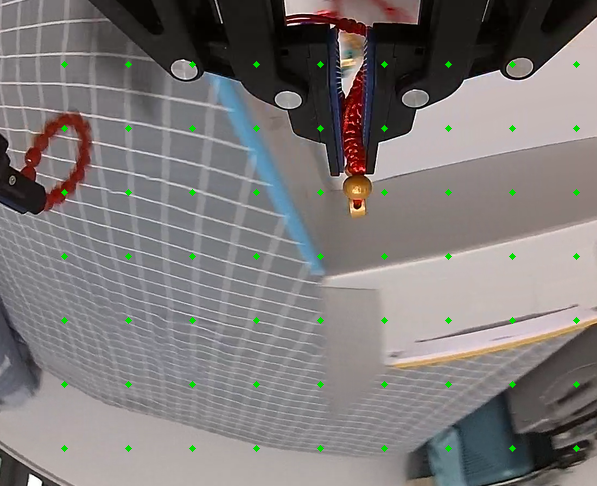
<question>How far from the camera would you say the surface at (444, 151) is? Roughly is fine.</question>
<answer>29 centimeters.</answer>
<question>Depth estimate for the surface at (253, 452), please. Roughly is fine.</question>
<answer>97 centimeters.</answer>
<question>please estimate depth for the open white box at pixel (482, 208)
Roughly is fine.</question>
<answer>24 centimeters.</answer>
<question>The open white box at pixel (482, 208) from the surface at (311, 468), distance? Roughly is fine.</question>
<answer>109 centimeters.</answer>
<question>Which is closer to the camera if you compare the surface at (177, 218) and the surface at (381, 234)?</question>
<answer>The surface at (381, 234).</answer>
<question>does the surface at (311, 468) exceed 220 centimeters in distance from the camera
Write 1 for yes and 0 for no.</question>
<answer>0</answer>
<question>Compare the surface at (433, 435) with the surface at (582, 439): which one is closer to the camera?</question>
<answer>The surface at (582, 439).</answer>
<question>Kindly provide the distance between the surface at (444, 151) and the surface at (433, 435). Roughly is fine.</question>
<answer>96 centimeters.</answer>
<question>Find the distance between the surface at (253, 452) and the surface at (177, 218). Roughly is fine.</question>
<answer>92 centimeters.</answer>
